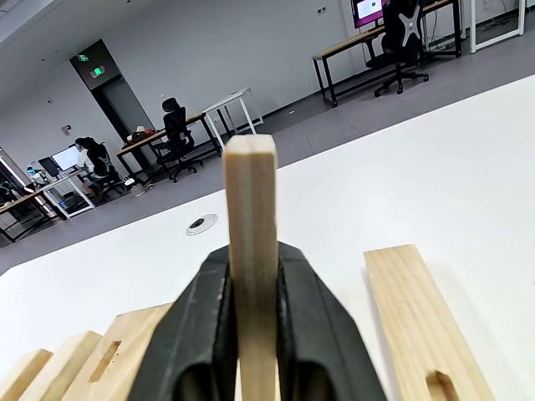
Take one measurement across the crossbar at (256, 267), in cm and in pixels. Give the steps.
True span ≈ 1.3 cm
Endpoints: (229, 269), (278, 266)
Span in pixels = √((278 − 229)² + (269 − 266)²) = 49 px
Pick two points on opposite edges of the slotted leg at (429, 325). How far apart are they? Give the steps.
True span ≈ 3.9 cm
Endpoints: (384, 339), (454, 318)
Span in pixels = √((454 − 384)² + (339 − 318)²) = 73 px
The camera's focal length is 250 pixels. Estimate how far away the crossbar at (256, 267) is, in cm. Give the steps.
Distance from the camera = focal length × true span ÷ span in pixels = 250 × 1.3 ÷ 49 = 6.6 cm
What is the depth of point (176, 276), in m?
0.32
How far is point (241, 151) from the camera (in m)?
0.06
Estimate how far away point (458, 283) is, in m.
0.17
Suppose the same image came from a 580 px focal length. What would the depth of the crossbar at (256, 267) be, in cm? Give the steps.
Distance from the camera = focal length × true span ÷ span in pixels = 580 × 1.3 ÷ 49 = 15.4 cm
